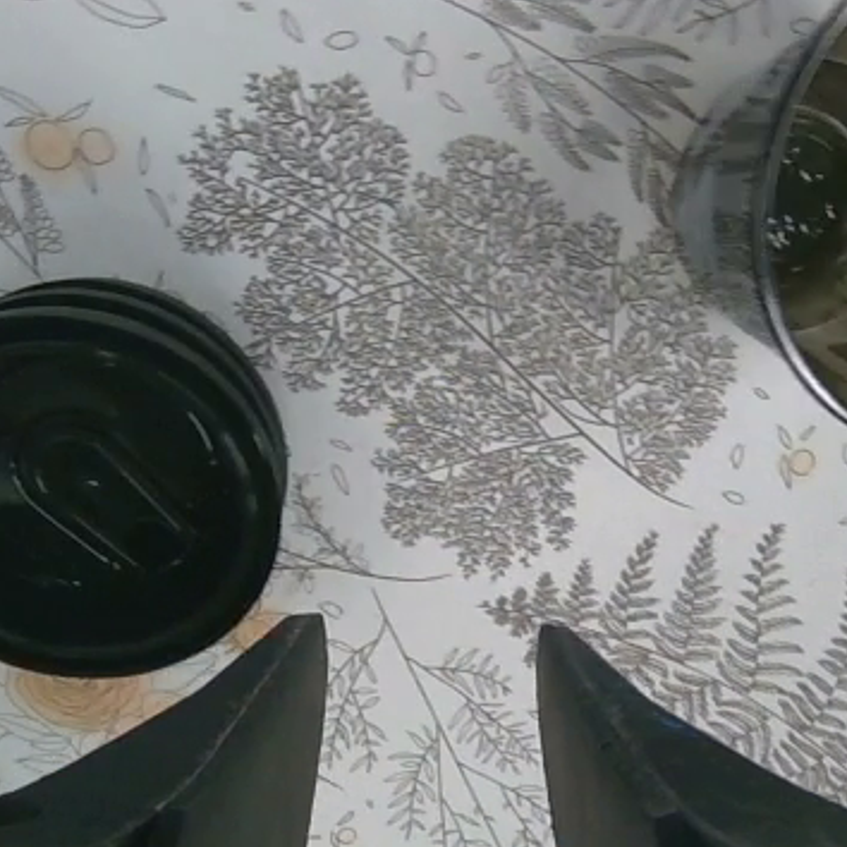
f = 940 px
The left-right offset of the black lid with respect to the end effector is 8.5 cm left.
